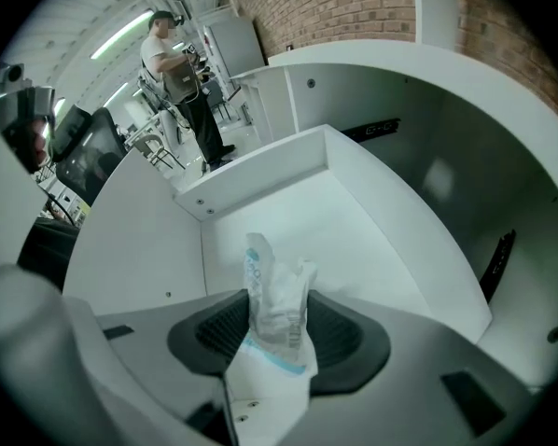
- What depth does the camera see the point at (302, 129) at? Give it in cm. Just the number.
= 20.1
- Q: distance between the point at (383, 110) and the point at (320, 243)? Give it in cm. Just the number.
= 29.3
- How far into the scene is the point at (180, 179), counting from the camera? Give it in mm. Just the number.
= 1607
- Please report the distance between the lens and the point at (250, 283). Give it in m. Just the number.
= 0.100
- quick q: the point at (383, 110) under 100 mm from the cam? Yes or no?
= No.
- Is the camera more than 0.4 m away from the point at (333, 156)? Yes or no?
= No.
